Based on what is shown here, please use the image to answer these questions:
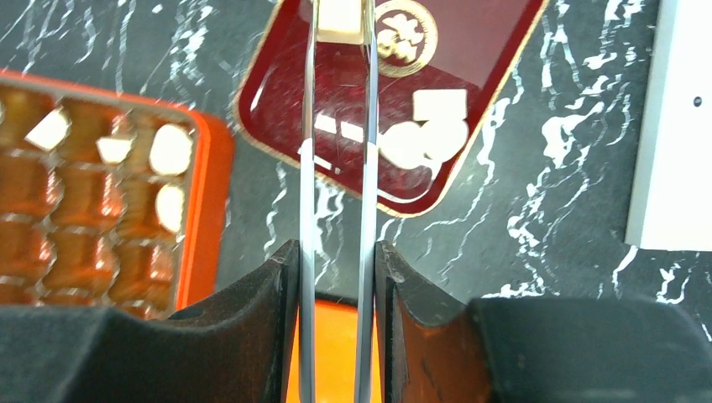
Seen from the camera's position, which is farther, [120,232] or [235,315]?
[120,232]

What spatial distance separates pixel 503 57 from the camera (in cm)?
27.0

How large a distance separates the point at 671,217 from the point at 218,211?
344 mm

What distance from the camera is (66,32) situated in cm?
27.5

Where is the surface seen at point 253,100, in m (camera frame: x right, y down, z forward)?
(-0.078, -0.079, 0.275)

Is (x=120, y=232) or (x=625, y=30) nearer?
(x=120, y=232)

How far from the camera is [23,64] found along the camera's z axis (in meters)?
0.278

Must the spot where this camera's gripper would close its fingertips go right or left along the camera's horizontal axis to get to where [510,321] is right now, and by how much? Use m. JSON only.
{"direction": "right", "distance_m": 0.022}

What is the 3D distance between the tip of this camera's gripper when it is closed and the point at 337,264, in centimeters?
15.1

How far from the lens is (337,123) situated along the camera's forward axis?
0.277 meters

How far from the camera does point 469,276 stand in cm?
29.8

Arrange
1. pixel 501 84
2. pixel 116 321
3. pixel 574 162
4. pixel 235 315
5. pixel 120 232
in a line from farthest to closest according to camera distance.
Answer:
pixel 574 162, pixel 501 84, pixel 120 232, pixel 235 315, pixel 116 321

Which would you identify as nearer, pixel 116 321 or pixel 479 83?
pixel 116 321

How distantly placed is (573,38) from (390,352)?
28.9cm

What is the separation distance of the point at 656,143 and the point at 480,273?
16.0 cm

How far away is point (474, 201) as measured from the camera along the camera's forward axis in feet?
0.952

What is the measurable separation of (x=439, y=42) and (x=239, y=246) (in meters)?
0.223

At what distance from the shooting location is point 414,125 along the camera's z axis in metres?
0.260

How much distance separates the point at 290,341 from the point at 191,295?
0.539ft

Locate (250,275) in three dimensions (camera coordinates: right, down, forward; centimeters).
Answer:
(-3.0, 2.0, 10.3)

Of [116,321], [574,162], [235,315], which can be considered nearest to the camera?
[116,321]

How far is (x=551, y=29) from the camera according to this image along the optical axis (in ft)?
0.897

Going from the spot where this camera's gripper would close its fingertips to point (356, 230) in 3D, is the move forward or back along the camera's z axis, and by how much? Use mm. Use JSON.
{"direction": "forward", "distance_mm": 144}

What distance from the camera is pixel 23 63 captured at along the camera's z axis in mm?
278

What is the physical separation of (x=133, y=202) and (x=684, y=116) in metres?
0.396

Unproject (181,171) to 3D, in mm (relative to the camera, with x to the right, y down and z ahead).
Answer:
(-122, -23, 252)

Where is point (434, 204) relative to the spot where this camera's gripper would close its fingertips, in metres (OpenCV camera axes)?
(0.065, -0.018, 0.119)
